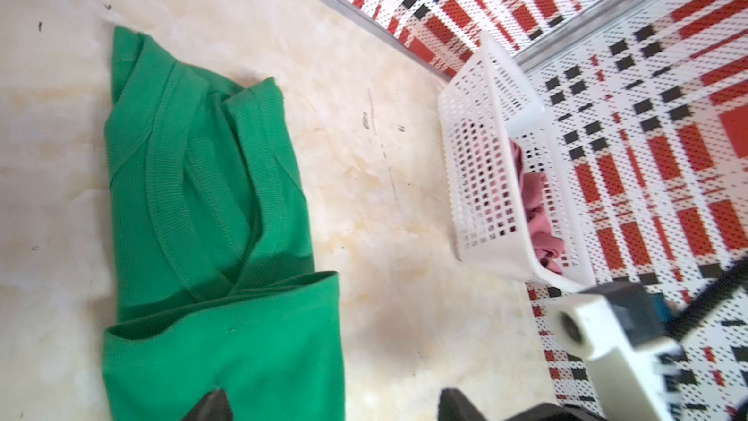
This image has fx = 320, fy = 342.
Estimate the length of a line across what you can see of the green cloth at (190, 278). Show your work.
Physical size ≈ 13.1 cm
Edge pixels: (118, 290), (312, 258)
Size in the image = √((312 − 118)² + (290 − 258)²) = 197 px
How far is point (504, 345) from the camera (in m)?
0.478
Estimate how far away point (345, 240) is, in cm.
32.1
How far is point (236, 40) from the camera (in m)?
0.297
